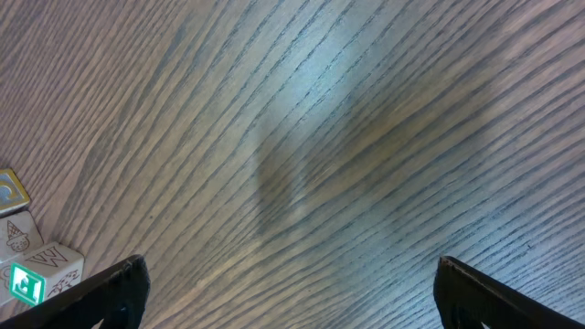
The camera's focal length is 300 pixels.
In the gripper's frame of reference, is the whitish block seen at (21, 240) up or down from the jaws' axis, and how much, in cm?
Down 7.7cm.

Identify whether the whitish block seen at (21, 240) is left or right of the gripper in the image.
Left.

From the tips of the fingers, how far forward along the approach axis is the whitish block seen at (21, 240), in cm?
~10.7cm.

